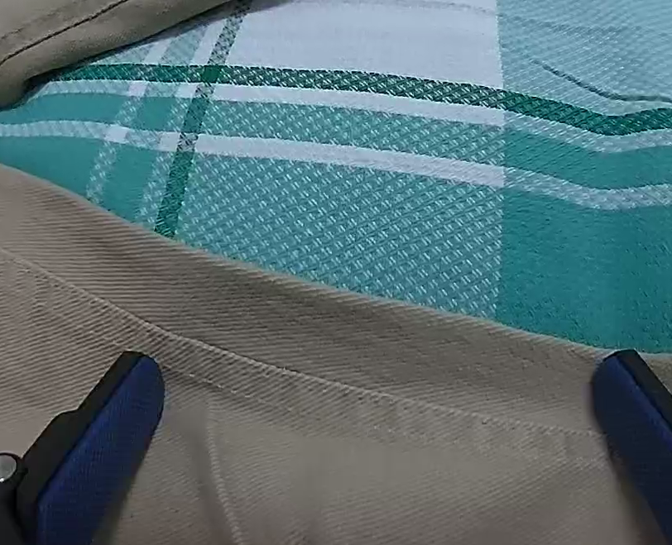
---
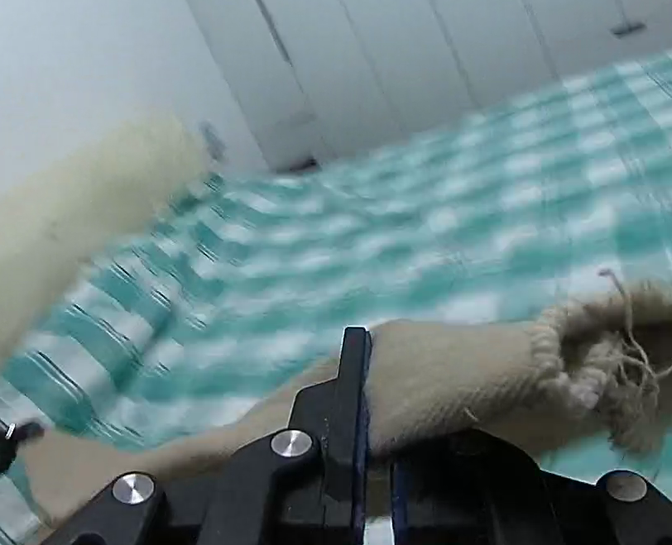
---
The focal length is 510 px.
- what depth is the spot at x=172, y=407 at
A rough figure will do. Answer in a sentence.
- Looking through the camera, the spot at x=172, y=407 is about 86cm away.
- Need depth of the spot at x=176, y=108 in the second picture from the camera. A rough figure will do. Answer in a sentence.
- The estimated depth of the spot at x=176, y=108 in the second picture from the camera is 229cm.
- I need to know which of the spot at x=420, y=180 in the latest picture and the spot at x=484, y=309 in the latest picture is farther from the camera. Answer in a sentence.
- For the spot at x=420, y=180 in the latest picture versus the spot at x=484, y=309 in the latest picture, the deeper object is the spot at x=420, y=180 in the latest picture.
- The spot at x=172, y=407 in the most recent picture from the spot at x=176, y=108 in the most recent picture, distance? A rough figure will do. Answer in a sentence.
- The direct distance between the spot at x=172, y=407 in the most recent picture and the spot at x=176, y=108 in the most recent picture works out to 182cm.
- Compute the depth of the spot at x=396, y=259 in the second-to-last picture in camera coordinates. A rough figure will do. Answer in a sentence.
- From the look of it, the spot at x=396, y=259 in the second-to-last picture is 10cm from the camera.
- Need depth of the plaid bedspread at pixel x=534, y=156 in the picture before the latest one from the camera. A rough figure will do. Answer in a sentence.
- Seen from the camera, the plaid bedspread at pixel x=534, y=156 in the picture before the latest one lies at a depth of 11cm.
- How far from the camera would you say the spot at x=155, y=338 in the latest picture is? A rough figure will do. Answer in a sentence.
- In camera coordinates, the spot at x=155, y=338 in the latest picture has a depth of 115cm.
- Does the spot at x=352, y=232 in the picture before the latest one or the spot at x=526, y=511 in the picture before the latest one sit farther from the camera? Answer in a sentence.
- In terms of distance to the camera, between the spot at x=352, y=232 in the picture before the latest one and the spot at x=526, y=511 in the picture before the latest one the larger belongs to the spot at x=352, y=232 in the picture before the latest one.
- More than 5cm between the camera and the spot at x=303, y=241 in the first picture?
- Yes
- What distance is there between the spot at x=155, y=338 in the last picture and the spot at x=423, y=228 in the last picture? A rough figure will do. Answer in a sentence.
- The straight-line distance between the spot at x=155, y=338 in the last picture and the spot at x=423, y=228 in the last picture is 67cm.
